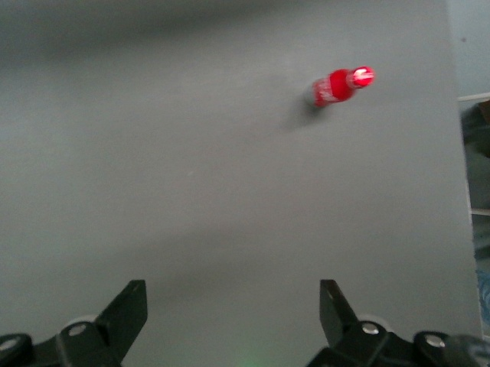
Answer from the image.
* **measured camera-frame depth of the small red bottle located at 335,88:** 466 millimetres
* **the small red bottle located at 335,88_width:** 50 millimetres
